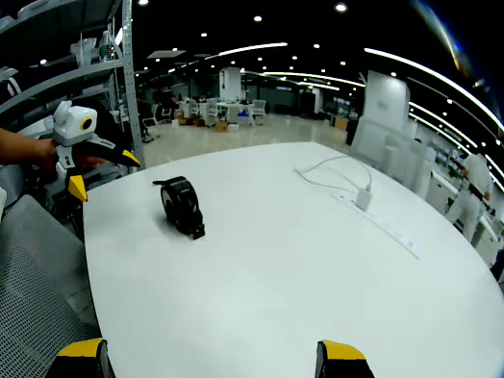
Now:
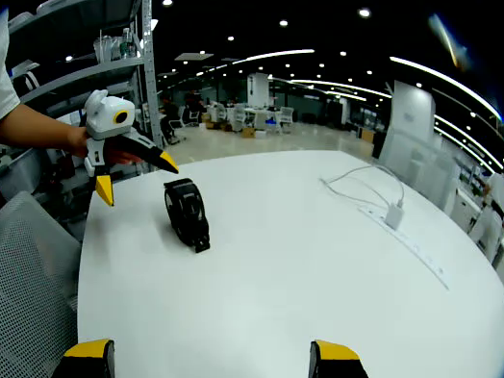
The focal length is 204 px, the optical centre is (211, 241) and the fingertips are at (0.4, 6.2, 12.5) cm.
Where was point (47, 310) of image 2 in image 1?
[59, 306]
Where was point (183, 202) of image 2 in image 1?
[180, 197]
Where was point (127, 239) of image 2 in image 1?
[128, 234]
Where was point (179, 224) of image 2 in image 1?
[177, 216]
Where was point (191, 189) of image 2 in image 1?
[187, 186]
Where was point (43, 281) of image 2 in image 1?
[53, 279]
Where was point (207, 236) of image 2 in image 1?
[202, 224]
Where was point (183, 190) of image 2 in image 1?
[180, 187]
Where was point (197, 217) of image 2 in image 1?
[192, 210]
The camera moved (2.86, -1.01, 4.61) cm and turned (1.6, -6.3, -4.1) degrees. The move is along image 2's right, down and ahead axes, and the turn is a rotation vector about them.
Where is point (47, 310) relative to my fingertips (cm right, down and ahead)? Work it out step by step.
Same point in image 1: (59, 306)
Lens distortion: too large to triangulate
Depth ≈ 19.4 cm
Right of the camera ≈ -21.8 cm
Down from the camera ≈ 9.1 cm
Offset = (right, down, depth) - fingertips = (-21.8, 9.1, 19.4) - (0.4, 6.2, 12.5) = (-22.2, 2.9, 6.9) cm
Is that point where the fingertips would close? no
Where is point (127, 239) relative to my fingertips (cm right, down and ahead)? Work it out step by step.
Same point in image 1: (128, 234)
Lens distortion: small
With the camera's turn undone = (128, 234) rotated by (-1.6, 6.3, 4.1) degrees = (154, 235)
Disparity in x = 154 - 127 = 27 px
Pixels from centre = 154 - 211 = -57 px
Depth = (focal length × move right - pixels from centre × move ahead) / disparity = (204 × 2.86 - (-57) × 4.61) / 27 = (583.44 - (-262.77)) / 27 = 846.21 / 27 = 31.3 cm
Right of the camera ≈ -13.8 cm
Down from the camera ≈ -0.3 cm
Offset = (right, down, depth) - fingertips = (-13.8, -0.3, 31.3) - (0.4, 6.2, 12.5) = (-14.2, -6.5, 18.8) cm
Is that point where the fingertips would close? no
